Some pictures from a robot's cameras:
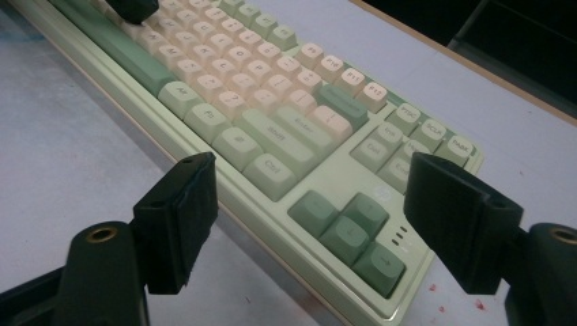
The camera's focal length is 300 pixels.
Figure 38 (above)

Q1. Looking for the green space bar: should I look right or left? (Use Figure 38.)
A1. left

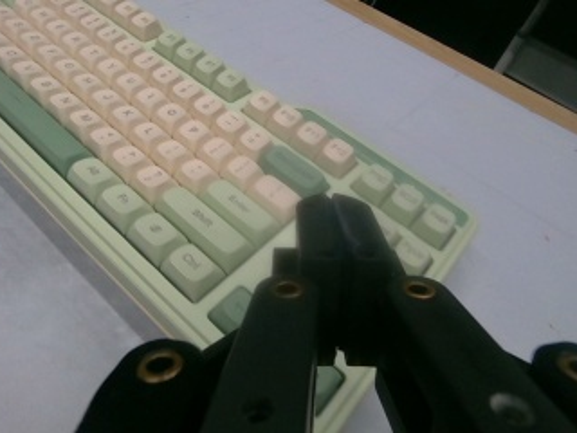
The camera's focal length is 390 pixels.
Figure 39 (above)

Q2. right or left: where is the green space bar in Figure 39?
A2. left

